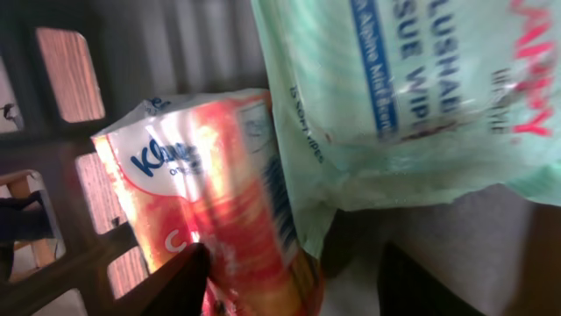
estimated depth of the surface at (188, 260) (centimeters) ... 7.9
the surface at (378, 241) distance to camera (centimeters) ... 9.7
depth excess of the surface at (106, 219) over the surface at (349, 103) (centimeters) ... 2.8
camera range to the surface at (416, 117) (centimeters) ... 6.0
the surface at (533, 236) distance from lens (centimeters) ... 8.3
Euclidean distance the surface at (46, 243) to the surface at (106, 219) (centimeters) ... 1.7
